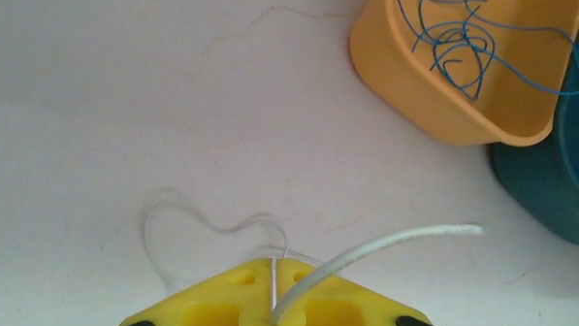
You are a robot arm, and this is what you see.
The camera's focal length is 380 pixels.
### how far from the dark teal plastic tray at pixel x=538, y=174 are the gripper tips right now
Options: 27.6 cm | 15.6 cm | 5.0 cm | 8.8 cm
27.6 cm

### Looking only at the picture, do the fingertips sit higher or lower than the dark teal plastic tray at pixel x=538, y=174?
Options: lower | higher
lower

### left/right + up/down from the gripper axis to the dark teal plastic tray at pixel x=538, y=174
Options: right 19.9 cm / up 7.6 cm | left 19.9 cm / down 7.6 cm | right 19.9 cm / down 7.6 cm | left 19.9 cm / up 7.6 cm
right 19.9 cm / down 7.6 cm

